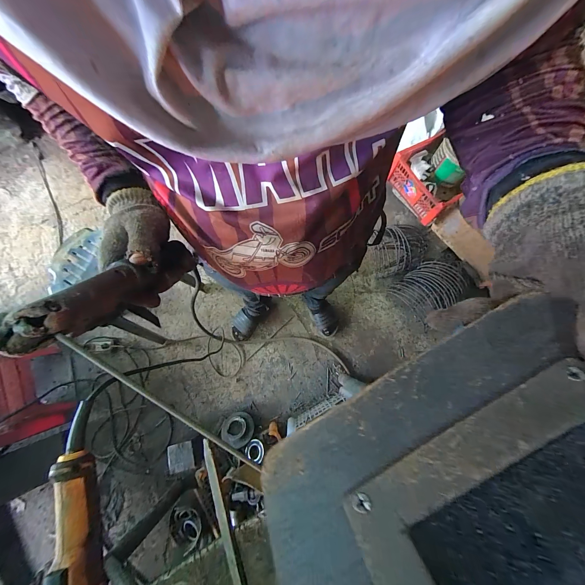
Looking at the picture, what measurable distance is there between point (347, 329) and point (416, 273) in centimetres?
39.8

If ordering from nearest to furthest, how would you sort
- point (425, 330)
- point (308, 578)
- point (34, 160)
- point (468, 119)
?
point (308, 578)
point (468, 119)
point (425, 330)
point (34, 160)

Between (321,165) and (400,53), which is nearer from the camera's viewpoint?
(400,53)

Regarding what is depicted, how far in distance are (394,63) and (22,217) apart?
2010 mm

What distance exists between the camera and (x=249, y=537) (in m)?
0.28

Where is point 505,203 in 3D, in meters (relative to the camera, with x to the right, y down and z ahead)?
(0.162, -0.068, 0.197)

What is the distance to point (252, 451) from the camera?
3.362ft

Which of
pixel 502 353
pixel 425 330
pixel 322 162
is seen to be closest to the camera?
pixel 502 353

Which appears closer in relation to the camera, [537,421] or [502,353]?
[537,421]

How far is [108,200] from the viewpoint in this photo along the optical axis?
31.2 centimetres

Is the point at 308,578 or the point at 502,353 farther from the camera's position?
the point at 502,353

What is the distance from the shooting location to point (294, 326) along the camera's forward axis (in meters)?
1.22

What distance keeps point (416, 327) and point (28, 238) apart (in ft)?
6.64

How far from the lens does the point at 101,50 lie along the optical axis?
0.413 feet

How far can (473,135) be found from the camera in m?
0.24

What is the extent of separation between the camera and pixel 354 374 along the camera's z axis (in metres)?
1.17

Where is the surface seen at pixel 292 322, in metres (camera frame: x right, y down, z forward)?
(-0.001, 0.140, 1.227)

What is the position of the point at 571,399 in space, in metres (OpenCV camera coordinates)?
(0.127, 0.048, 0.118)

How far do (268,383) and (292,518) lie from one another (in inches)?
42.57

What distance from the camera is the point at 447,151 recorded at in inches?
40.97

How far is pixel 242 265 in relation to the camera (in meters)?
0.28

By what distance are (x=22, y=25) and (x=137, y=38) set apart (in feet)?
0.14

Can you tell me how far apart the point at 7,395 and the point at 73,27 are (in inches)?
53.91
